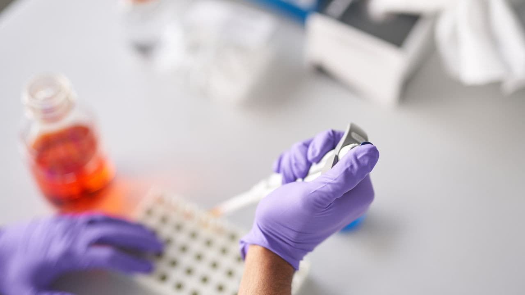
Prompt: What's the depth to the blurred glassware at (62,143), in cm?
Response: 73.1

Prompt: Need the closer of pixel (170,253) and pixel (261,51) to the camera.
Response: pixel (170,253)

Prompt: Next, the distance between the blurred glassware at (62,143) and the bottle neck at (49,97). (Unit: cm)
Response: 6.2

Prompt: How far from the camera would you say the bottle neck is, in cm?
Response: 68.5

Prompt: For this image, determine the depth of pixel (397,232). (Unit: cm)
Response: 70.3

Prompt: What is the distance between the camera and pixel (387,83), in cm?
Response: 76.8

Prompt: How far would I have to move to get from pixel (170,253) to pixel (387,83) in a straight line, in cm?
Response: 28.4

